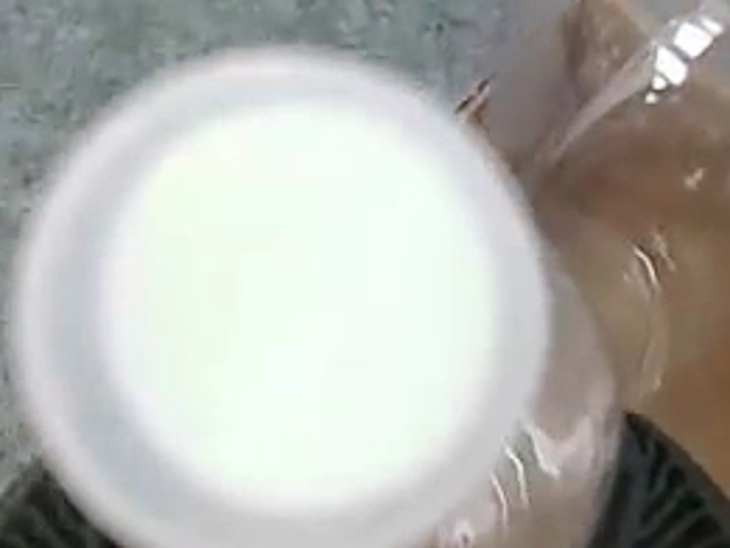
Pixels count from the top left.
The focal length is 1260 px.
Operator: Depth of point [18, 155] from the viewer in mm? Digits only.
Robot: 206
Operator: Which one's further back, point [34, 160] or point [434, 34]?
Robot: point [434, 34]
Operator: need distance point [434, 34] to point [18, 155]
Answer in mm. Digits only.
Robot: 81
